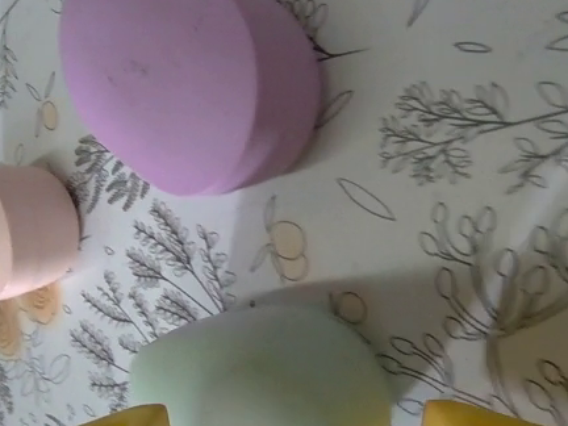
What depth would a depth sensor at the camera report for the spot at [205, 259]? Answer: Approximately 13.0 cm.
Estimate the distance from the camera to the spot at [346, 193]. Answer: Approximately 10.2 cm.
Which has the larger distance to the camera, the spot at [381, 208] or the spot at [543, 50]? Answer: The spot at [381, 208].
Between the spot at [346, 193] and the spot at [381, 208], how far is it? Answer: Approximately 0.8 cm.
Find the depth of the spot at [305, 354]. Answer: Approximately 9.5 cm.
If you stretched a string from the spot at [546, 107] straight to the spot at [305, 354], how long would it be? Answer: Approximately 5.8 cm.
Where along the depth axis is the spot at [546, 107], counting from the camera? Answer: Approximately 7.8 cm.
